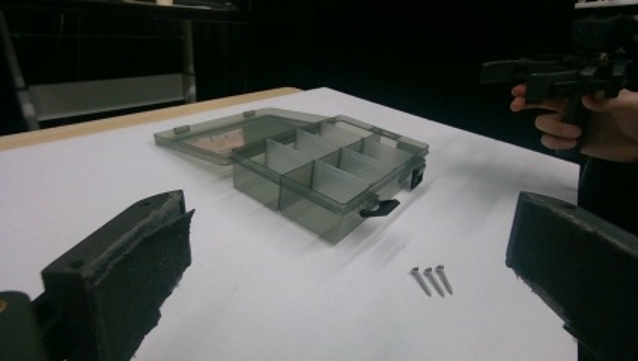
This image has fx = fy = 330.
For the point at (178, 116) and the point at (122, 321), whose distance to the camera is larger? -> The point at (178, 116) is farther.
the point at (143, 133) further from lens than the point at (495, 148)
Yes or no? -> no
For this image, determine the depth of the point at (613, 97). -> 33.0 centimetres from the camera.
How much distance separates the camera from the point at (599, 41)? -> Close to 34.5 centimetres.
